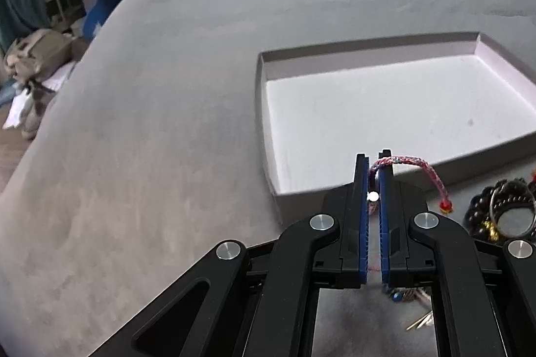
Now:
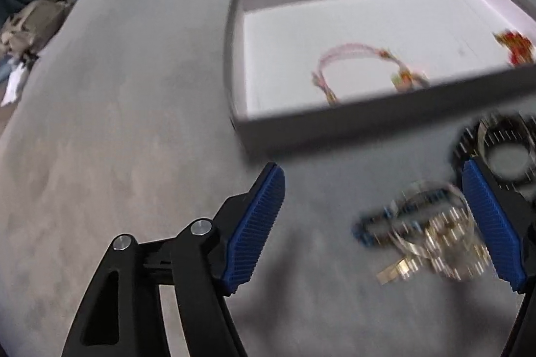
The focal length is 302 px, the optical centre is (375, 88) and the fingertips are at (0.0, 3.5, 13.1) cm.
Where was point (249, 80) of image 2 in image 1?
[277, 150]
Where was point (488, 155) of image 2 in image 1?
[497, 218]
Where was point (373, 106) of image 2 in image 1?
[397, 182]
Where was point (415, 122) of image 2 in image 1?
[432, 191]
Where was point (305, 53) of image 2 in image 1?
[329, 124]
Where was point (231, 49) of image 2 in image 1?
[261, 124]
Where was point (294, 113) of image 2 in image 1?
[329, 190]
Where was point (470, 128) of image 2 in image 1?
[482, 195]
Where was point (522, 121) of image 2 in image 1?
[526, 187]
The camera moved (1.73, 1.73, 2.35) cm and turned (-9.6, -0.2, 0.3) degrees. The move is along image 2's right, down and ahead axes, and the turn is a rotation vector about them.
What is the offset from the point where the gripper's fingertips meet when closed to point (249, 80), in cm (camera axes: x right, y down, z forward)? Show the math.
Match in image 1: (277, 150)
Lens distortion: too large to triangulate
Depth by eye ≈ 22.1 cm
Right of the camera ≈ -9.8 cm
Down from the camera ≈ -0.6 cm
From the fingertips = (right, down, depth) - fingertips = (-9.8, -0.6, 22.1) - (0.0, 3.5, 13.1) = (-9.8, -4.1, 9.0) cm
If I closed now, would that point be between the fingertips? no
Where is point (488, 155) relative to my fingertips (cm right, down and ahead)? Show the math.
Match in image 1: (497, 218)
Lens distortion: too large to triangulate
Depth by eye ≈ 18.9 cm
Right of the camera ≈ 7.6 cm
Down from the camera ≈ 4.5 cm
From the fingertips = (right, down, depth) - fingertips = (7.6, 4.5, 18.9) - (0.0, 3.5, 13.1) = (7.6, 1.0, 5.8) cm
If I closed now, would that point be between the fingertips? no
